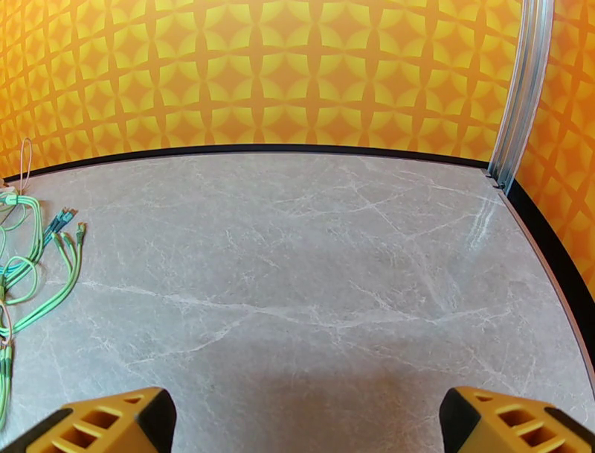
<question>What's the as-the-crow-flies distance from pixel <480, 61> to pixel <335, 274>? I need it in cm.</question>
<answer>about 36.8 centimeters</answer>
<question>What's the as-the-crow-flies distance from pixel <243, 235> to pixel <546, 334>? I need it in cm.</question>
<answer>about 29.3 centimeters</answer>
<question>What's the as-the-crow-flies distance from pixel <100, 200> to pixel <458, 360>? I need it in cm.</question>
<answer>about 41.6 centimeters</answer>
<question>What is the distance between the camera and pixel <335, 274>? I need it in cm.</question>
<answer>about 25.3 centimeters</answer>
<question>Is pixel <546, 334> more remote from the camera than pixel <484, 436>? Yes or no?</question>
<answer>yes</answer>
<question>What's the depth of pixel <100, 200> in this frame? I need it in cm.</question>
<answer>about 32.7 centimeters</answer>
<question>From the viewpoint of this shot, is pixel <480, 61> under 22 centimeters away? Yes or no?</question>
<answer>no</answer>
